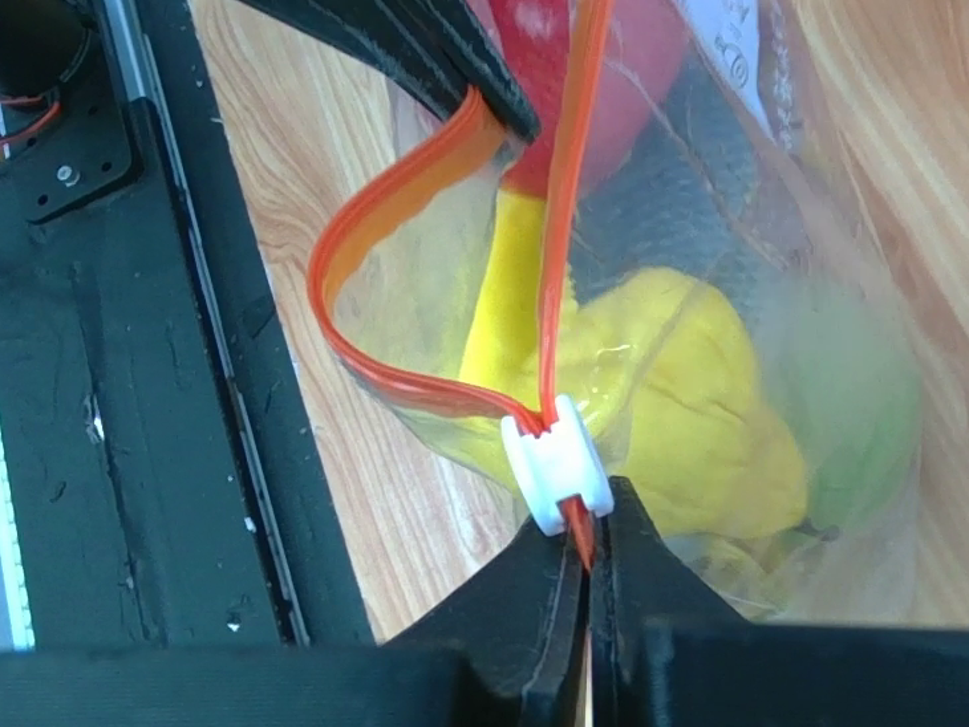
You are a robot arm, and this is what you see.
How far to the side of the end effector does the white slider at [556, 467] lie? 4 mm to the left
